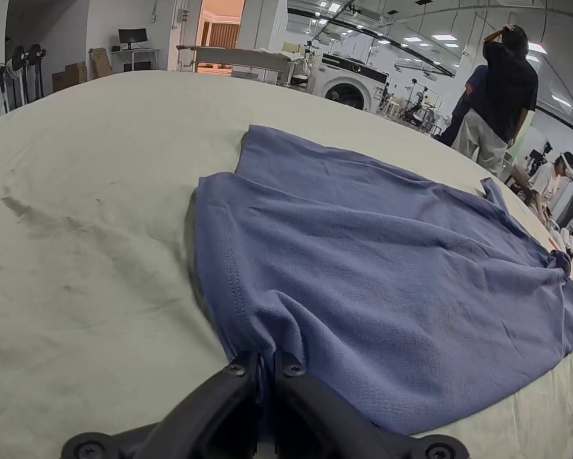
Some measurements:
Which one is less deep in the scene, the surface at (105,170) or the surface at (126,137)?
surface at (105,170)
The surface at (204,135) closer than 100 mm to the lens?
No.
distance from camera to the surface at (253,103)? [mm] Number only.
470
Estimate the true distance between the surface at (116,142) and the surface at (204,135). [mm] Number only.
107
Taking depth into account, what's the distance between the surface at (253,103) and the surface at (126,137)? [mm] Number only.
309
If I drew a straight line from the surface at (105,170) to the surface at (138,143), how long would it be? [mm] Number only.
64
Which one is closer to the lens, the surface at (138,143) or the surface at (179,87), in this image?
surface at (138,143)
